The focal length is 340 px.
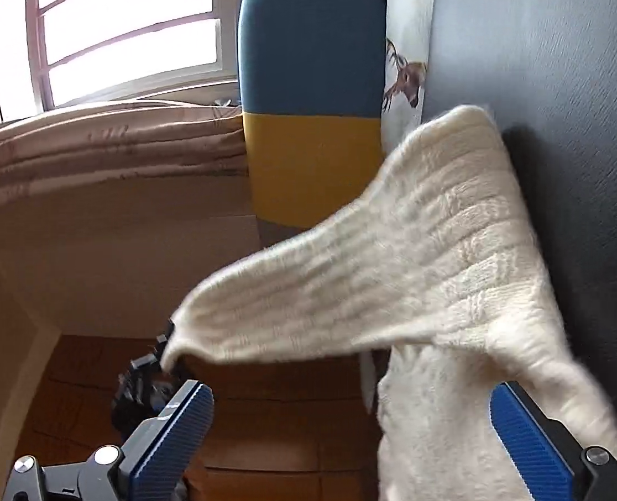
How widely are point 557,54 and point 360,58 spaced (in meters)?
0.803

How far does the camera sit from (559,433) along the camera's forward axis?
0.062 m

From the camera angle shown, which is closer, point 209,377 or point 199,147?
point 199,147

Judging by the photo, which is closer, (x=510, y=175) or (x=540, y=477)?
(x=540, y=477)

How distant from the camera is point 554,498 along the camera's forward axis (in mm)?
49

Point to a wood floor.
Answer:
(268, 425)

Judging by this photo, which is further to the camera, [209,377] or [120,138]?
[209,377]

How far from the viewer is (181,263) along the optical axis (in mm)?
1567

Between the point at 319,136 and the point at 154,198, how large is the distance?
2.671ft

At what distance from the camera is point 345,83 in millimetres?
843

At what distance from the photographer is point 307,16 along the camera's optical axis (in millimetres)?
762

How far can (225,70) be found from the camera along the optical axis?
1.161 m

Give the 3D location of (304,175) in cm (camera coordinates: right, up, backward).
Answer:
(-1.6, 23.3, -104.6)

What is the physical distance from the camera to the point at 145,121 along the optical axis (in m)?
1.057

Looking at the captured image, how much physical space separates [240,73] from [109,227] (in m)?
0.982

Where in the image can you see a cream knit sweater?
(439, 270)

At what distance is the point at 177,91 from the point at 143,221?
60.3cm

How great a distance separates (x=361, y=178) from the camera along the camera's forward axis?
3.257 ft

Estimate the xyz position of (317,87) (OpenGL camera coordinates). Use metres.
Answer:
(0.013, 0.452, -0.871)
